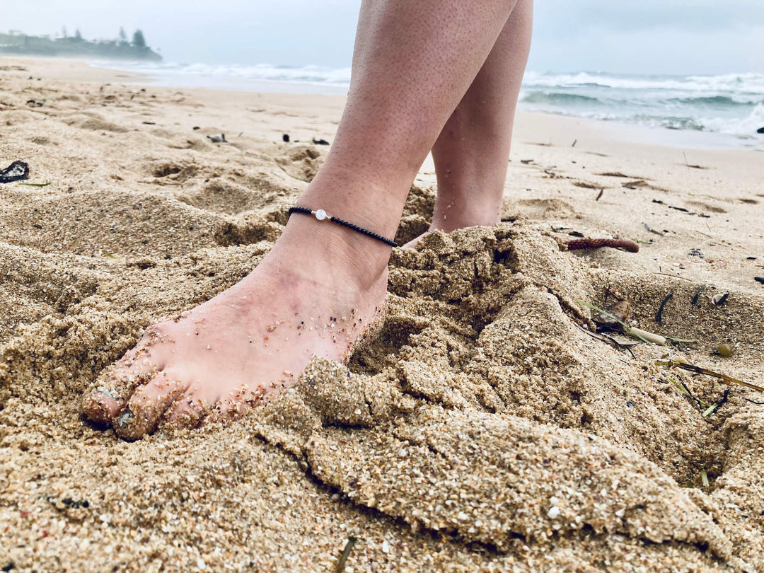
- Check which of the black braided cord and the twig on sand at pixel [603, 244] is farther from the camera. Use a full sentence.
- Between the black braided cord and the twig on sand at pixel [603, 244], the more distant from the lens is the twig on sand.
